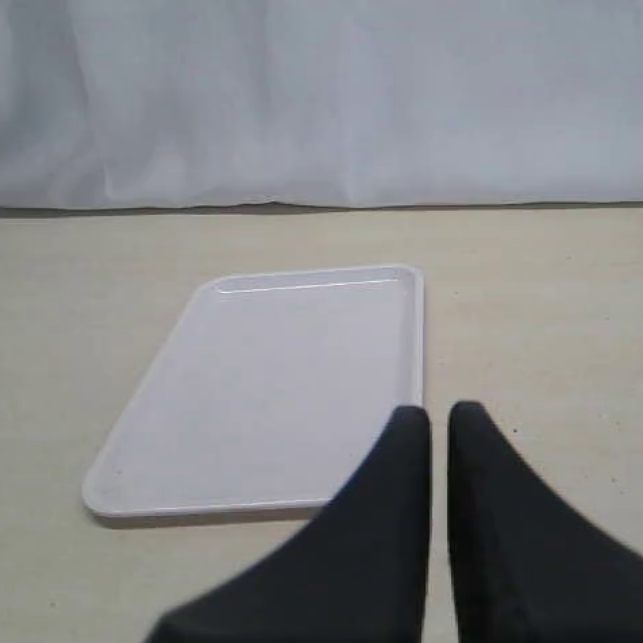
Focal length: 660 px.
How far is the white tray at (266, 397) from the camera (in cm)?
45.0
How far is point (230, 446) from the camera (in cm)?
41.1
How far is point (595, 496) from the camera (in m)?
0.357
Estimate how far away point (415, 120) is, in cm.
64.2
